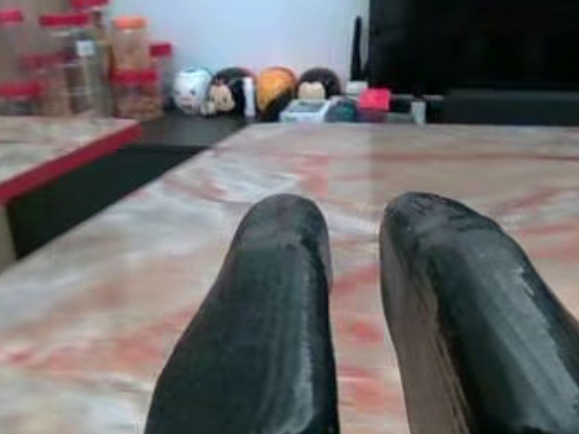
camera to pixel (146, 294) distance pls
42.7 centimeters.
Give me the range from the camera to pixel (355, 196).
59.6 centimeters.
Along the viewing direction, how far away is pixel (232, 90)?
177.8 centimeters.
Work out how far pixel (417, 268) is from the camera's viewpoint.
8.0 centimeters.
How far away from the viewer does pixel (477, 261) sit?
7.4 centimeters.
From the camera, how far is pixel (363, 196)?
59.4 centimeters.
Range to pixel (133, 317)?
39.9 centimeters.
